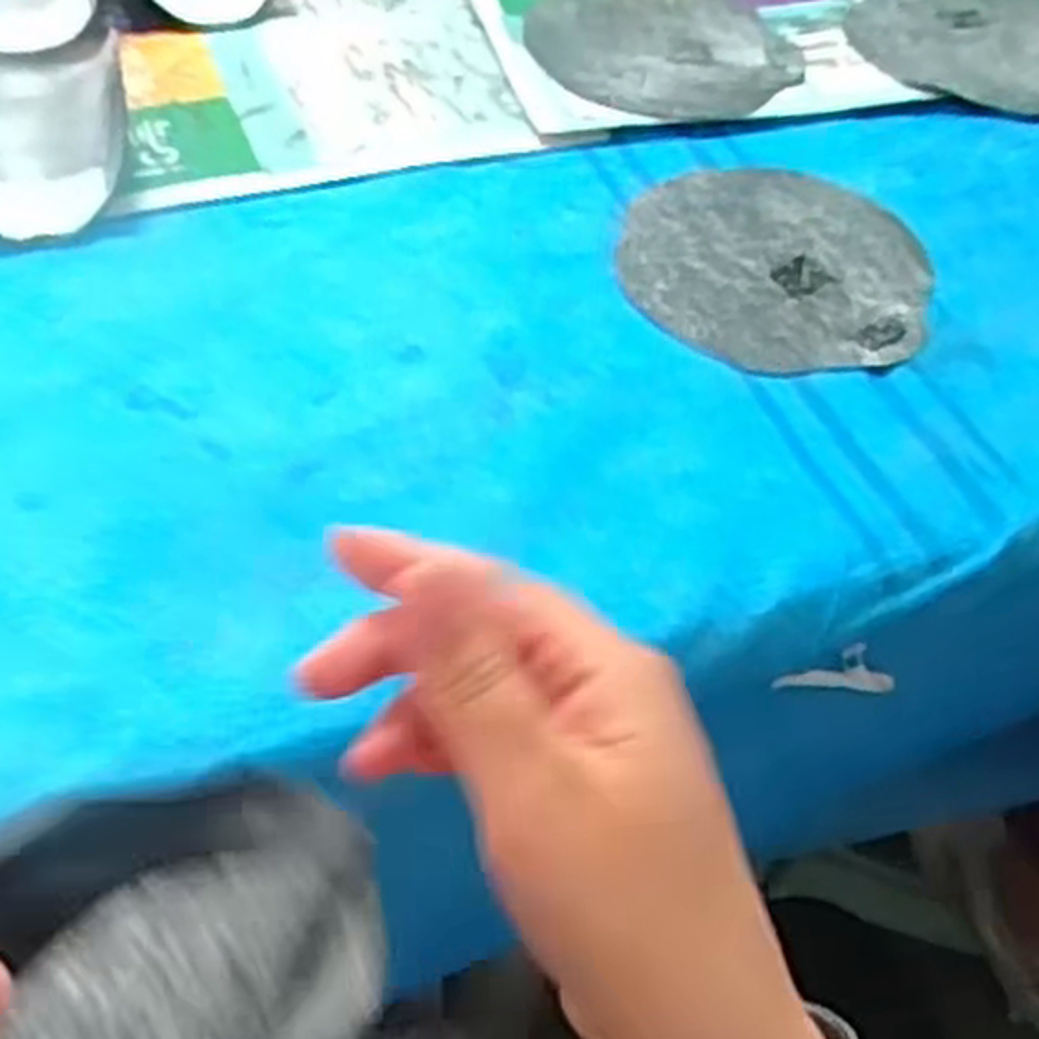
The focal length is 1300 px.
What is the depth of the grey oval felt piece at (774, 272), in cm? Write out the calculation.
Edges: (614, 272), (933, 272)
True size ≈ 15.0 cm
Size in pixels = 933 - 614 = 319 px
Distance from the camera = focal length × true size / size in pixels = 1300 × 15.0 / 319 = 61.1 cm
